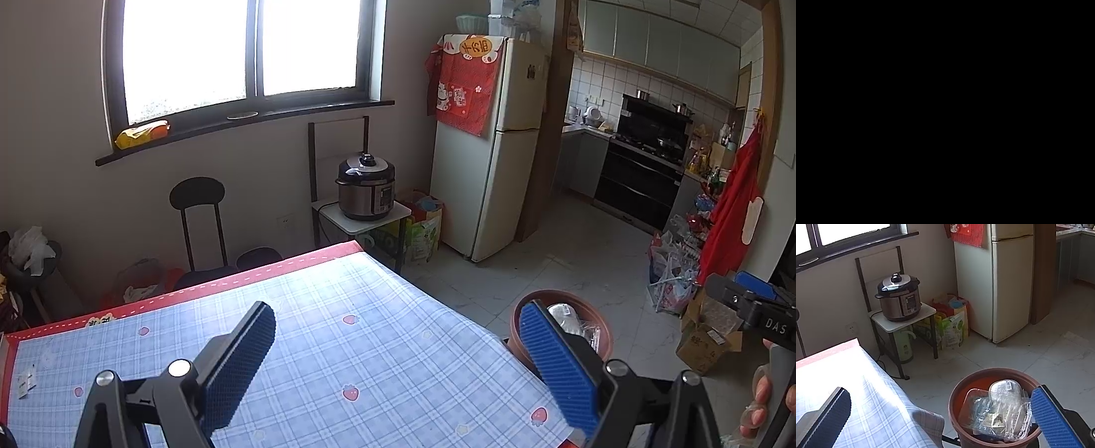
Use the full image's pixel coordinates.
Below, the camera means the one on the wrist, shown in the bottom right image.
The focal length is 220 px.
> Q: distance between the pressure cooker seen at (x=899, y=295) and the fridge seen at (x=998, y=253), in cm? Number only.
72.0
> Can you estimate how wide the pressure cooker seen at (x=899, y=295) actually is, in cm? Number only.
26.9
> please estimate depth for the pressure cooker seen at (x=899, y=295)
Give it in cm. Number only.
137.2
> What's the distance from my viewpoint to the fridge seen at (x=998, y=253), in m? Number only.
1.436
